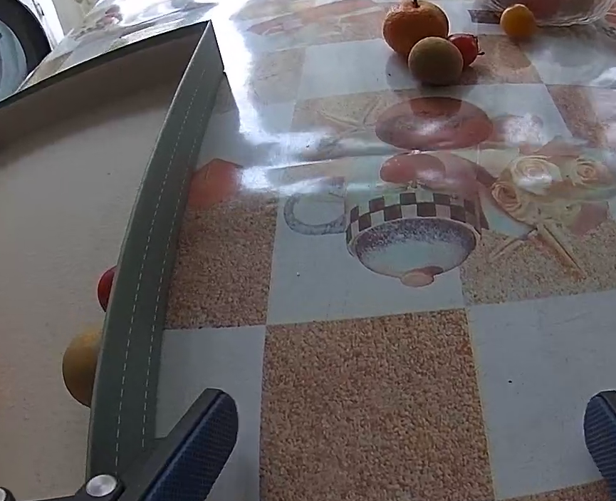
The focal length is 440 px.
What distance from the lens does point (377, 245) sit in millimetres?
156

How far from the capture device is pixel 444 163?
17.3cm

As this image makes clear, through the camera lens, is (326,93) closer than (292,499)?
No

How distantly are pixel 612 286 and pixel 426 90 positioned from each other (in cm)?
13.4

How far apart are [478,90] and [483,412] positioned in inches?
6.35

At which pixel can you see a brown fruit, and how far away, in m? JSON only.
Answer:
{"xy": [435, 60], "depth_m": 0.196}

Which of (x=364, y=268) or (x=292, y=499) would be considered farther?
(x=364, y=268)

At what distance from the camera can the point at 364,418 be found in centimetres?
12.0

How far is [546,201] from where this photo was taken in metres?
0.151

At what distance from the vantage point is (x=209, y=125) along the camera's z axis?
226 millimetres

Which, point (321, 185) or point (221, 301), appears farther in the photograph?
point (321, 185)

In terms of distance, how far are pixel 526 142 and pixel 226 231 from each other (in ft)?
0.439

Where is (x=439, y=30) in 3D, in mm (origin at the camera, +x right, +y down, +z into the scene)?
(66, -122, 212)

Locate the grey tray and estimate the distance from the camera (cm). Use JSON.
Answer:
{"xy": [48, 210], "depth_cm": 21.2}

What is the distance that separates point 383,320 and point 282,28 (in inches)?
9.28

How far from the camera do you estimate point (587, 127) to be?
0.173 metres

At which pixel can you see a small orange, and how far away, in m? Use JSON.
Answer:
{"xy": [517, 19], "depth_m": 0.220}

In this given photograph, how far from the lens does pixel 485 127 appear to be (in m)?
0.183

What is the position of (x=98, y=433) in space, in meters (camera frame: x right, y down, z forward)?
(-0.056, 0.045, 0.097)

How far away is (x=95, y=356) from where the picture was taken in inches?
4.75
